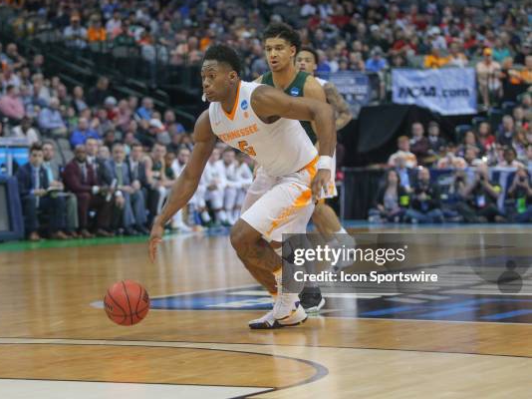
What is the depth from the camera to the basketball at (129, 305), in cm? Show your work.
Edge pixels: (103, 302), (149, 302)
Physical size across the view ≈ 30.5 cm
Apparent size = 149 - 103 = 46 px
Focal length ≈ 1140 px
Distance = focal length × physical size / apparent size = 1140 × 30.5 / 46 = 755.9 cm
